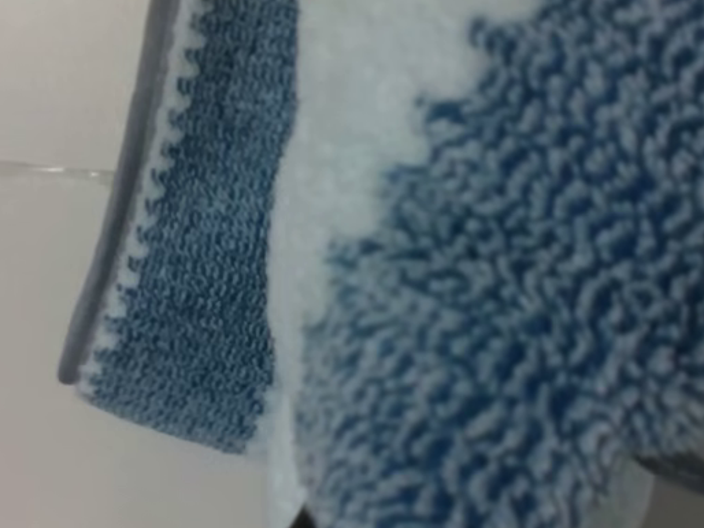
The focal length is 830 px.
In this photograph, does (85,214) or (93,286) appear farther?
(85,214)

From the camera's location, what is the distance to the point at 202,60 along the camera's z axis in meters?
0.16

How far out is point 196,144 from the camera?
0.16 m

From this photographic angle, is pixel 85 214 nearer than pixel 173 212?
No

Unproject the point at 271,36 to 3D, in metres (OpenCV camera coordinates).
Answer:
(-0.015, -0.043, 0.161)

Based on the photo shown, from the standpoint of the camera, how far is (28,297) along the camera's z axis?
0.860 feet

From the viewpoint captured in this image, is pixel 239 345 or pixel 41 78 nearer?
pixel 239 345

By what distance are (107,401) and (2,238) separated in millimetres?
116

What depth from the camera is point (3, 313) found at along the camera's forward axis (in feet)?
0.86

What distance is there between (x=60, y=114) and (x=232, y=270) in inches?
4.40

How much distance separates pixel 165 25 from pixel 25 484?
0.597 feet

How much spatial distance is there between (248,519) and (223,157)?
0.515 feet

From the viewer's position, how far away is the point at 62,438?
27.3cm

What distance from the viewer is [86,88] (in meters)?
0.24

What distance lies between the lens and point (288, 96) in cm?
16.3

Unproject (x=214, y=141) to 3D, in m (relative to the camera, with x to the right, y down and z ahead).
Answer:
(-0.026, -0.023, 0.161)

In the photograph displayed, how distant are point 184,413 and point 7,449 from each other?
135 mm

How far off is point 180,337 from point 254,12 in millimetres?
63

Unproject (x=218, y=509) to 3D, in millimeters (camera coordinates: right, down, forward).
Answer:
(-44, 81, 277)

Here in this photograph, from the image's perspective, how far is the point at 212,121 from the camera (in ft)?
0.53

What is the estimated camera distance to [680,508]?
24.8cm
